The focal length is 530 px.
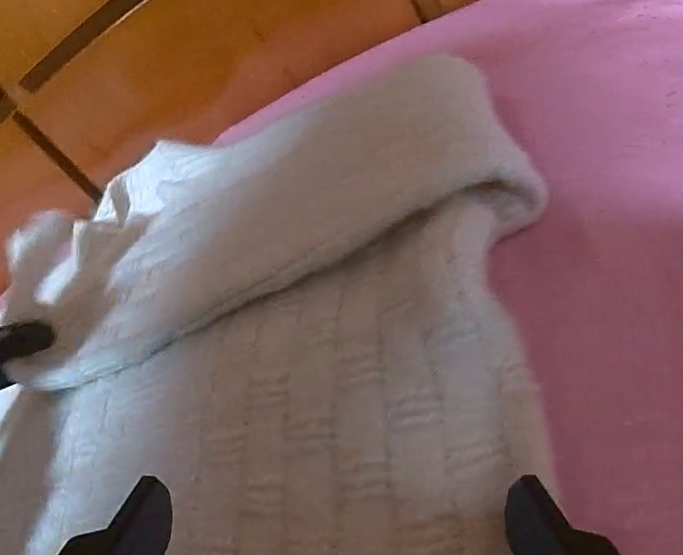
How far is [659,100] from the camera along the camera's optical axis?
222 mm

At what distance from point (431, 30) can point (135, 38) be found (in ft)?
0.841

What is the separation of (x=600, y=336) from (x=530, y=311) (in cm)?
2.7

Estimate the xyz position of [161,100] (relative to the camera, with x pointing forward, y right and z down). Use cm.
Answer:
(46.5, -16.8, -17.2)

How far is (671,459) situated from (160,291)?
8.72 inches

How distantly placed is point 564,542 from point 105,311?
248mm

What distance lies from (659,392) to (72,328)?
277 millimetres

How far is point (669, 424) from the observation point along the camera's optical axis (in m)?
0.126

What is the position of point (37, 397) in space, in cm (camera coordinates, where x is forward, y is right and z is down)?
(26.4, -17.6, 6.5)

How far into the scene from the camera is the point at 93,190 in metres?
0.515

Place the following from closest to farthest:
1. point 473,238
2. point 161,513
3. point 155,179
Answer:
point 161,513 < point 473,238 < point 155,179

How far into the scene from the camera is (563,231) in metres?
0.195

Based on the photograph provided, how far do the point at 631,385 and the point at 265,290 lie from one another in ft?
0.452

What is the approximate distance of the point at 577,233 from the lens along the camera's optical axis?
0.190 m

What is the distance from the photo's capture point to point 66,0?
1.233 ft

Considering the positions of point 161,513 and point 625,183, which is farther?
point 625,183

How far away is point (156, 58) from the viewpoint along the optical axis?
0.435 m

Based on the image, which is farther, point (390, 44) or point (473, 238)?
point (390, 44)

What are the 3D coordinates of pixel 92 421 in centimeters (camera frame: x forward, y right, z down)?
(22.1, -11.7, 6.4)

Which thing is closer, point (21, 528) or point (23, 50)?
point (21, 528)

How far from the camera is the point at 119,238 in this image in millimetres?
336

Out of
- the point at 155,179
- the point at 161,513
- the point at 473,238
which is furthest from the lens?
the point at 155,179

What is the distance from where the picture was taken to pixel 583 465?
0.431 ft
